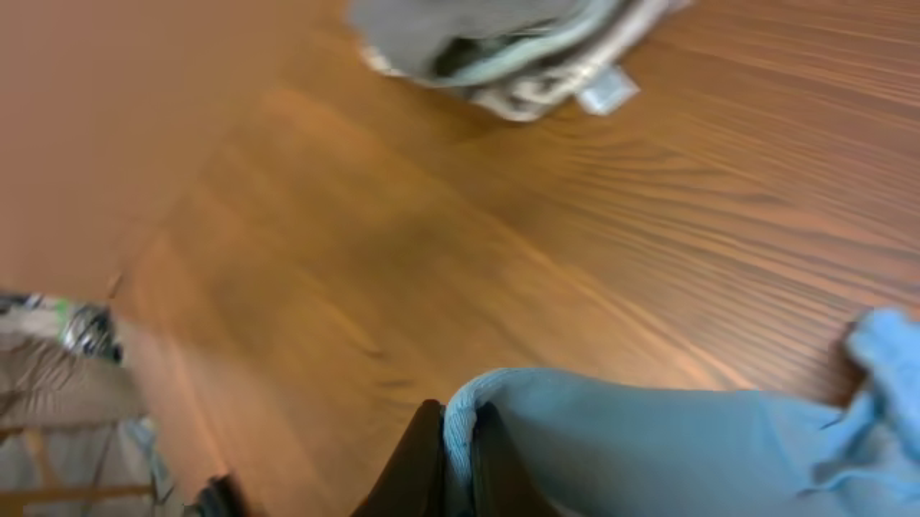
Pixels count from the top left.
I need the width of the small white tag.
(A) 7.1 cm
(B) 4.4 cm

B

